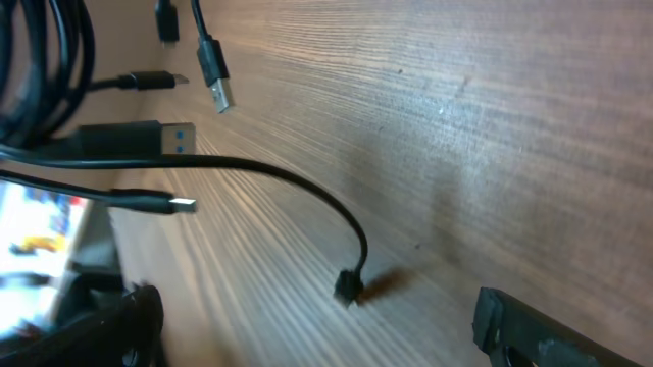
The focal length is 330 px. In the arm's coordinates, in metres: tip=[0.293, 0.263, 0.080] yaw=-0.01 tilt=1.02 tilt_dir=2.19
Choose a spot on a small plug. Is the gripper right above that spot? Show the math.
Small plug: pixel (350, 285)
Going straight down, the gripper lands at: (457, 301)
Offset right in the image ≈ -0.061 m
Offset up in the image ≈ 0.008 m
Image right, in the arm's axes = (cos(yaw), sin(yaw)) = (cos(-0.01), sin(-0.01)) = (1.000, -0.010)
Image up, in the arm's axes = (-sin(yaw), cos(yaw)) = (0.010, 1.000)
Move = offset right × image right + offset up × image up = -0.061 × (1.000, -0.010) + 0.008 × (0.010, 1.000) = (-0.061, 0.009) m
New position = tip + move = (0.293, 0.263) + (-0.061, 0.009) = (0.232, 0.272) m
Distance to move = √((-0.061)² + 0.009²) = 0.062 m
Lined up (within 0.02 m)? 0.062 ≥ 0.02, so no
